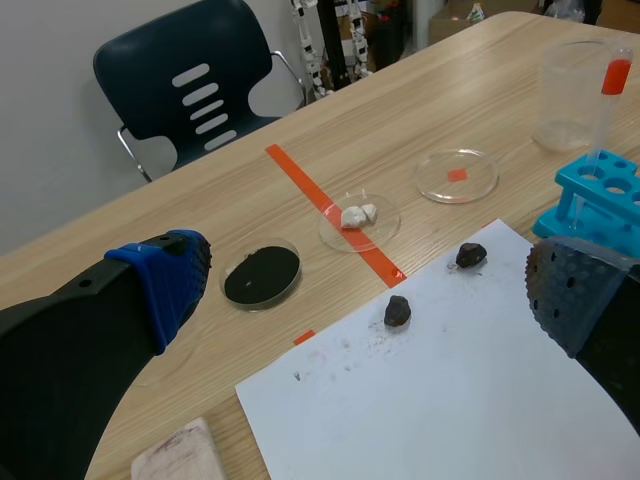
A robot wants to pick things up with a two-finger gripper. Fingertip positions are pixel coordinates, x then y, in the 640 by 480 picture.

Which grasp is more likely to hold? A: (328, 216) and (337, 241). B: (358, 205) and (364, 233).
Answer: B

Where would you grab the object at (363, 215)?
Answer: [[358, 201], [359, 238]]

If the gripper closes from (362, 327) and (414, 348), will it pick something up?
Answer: No

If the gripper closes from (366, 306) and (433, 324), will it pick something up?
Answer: Yes

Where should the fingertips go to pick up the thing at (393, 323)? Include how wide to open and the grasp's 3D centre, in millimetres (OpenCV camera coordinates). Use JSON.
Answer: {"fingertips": [[377, 309], [421, 321]], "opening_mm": 40, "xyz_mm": [65, 59, 341]}

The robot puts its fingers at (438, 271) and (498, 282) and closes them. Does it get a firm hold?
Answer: No

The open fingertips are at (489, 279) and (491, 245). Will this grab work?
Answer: No

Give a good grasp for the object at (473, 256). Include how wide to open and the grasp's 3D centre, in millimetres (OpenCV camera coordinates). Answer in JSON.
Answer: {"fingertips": [[464, 285], [476, 235]], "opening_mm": 62, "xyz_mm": [136, 11, 364]}

